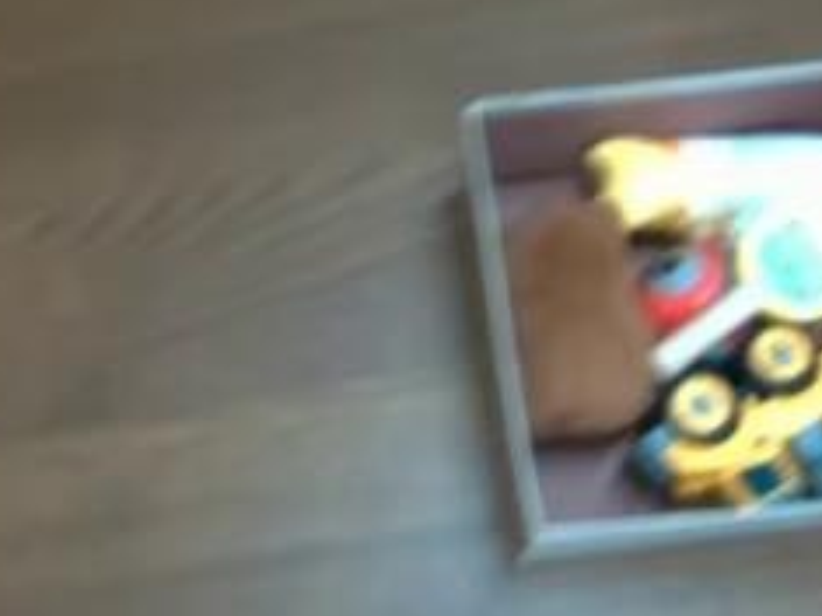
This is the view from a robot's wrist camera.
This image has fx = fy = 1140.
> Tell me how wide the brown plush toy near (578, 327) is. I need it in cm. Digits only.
5.1
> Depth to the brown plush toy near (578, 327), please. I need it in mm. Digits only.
478
